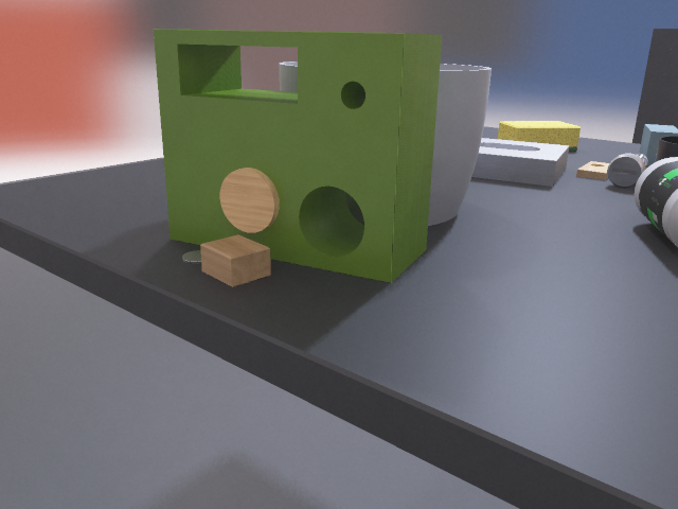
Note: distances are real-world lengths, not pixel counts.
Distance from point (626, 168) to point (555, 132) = 9 inches
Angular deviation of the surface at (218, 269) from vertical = 0°
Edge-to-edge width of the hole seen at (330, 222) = 2 inches
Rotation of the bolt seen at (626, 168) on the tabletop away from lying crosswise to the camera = 54°
